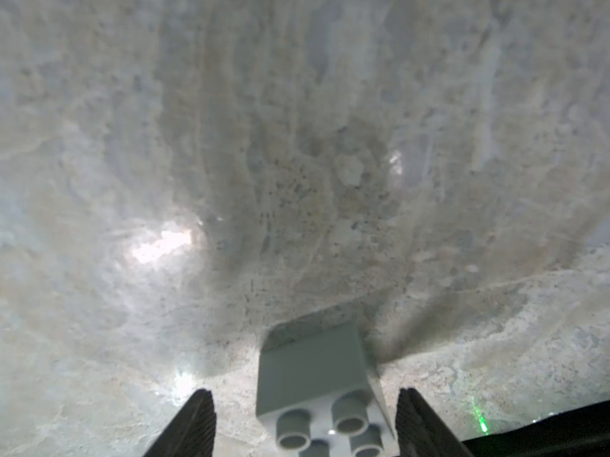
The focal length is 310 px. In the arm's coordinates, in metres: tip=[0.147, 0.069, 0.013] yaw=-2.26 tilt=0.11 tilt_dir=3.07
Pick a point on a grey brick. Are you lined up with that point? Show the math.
Grey brick: pixel (318, 388)
Where the gripper would land: (303, 406)
Error right in the picture ≈ 0.004 m
Error up in the picture ≈ 0.017 m
Picture right, in the arm's axes = (cos(yaw), sin(yaw)) = (cos(-2.26), sin(-2.26)) = (-0.636, -0.772)
Picture up, in the arm's axes = (-sin(yaw), cos(yaw)) = (0.772, -0.636)
Move = error right * picture right + error up * picture up = 0.004 * (-0.636, -0.772) + 0.017 * (0.772, -0.636) = (0.011, -0.014) m
Goal = tip + move = (0.147, 0.069) + (0.011, -0.014) = (0.158, 0.055) m
Distance to move = sqrt(0.011^2 + (-0.014)^2) = 0.018 m
Lined up (within 0.02 m)? 0.018 < 0.02, so yes
